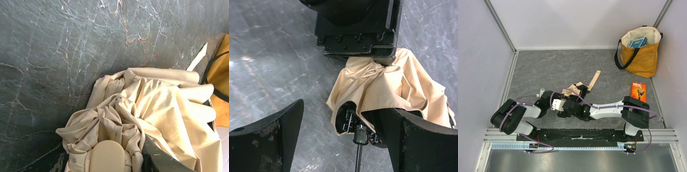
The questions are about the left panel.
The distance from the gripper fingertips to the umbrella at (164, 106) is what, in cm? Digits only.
4
